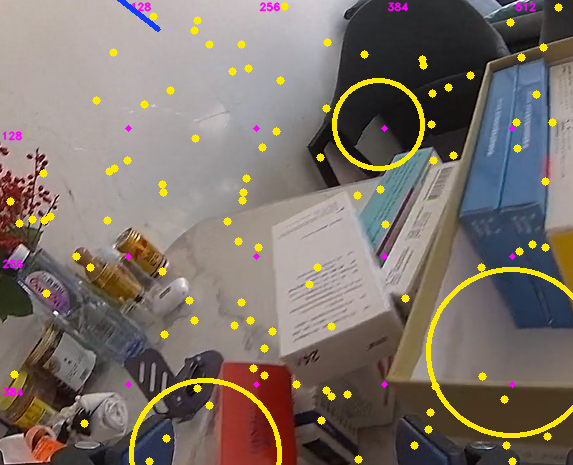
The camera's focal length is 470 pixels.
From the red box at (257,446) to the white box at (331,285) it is 95 millimetres.
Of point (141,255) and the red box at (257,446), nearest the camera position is the red box at (257,446).
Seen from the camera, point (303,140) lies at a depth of 1115 millimetres.
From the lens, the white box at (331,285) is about 256 millimetres away.
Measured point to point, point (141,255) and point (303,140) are 520 millimetres apart.
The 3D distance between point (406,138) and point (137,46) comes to 757 millimetres.
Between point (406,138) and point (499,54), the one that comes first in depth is point (499,54).
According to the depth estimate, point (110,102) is 809 millimetres from the camera.
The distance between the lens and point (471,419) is 167 millimetres.
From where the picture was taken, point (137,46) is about 858 millimetres away.
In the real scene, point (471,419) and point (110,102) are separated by 817 millimetres, point to point.
